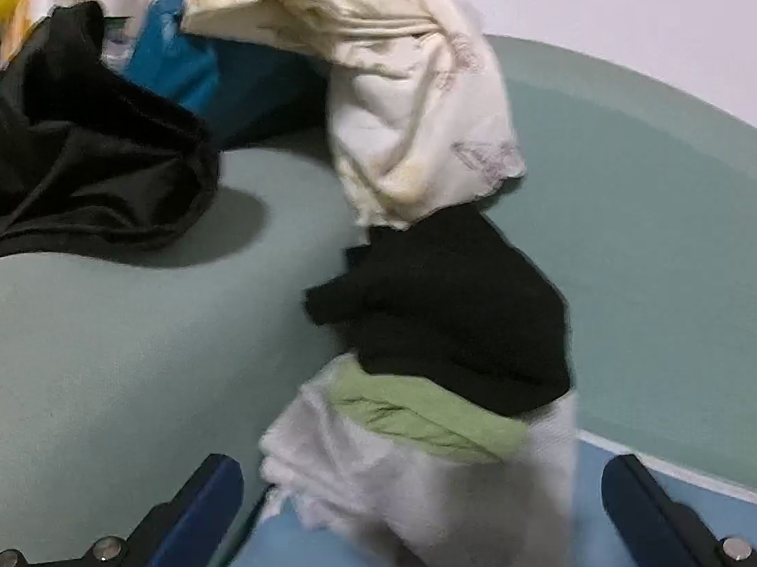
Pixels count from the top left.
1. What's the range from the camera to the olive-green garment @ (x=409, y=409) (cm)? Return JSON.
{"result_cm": 30.2}
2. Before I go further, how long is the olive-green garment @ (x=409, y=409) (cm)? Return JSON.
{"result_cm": 14.8}
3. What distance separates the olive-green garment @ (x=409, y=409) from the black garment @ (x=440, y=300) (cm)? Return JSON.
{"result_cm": 8.1}
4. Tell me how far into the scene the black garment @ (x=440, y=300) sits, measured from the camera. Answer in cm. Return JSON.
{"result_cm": 30.1}
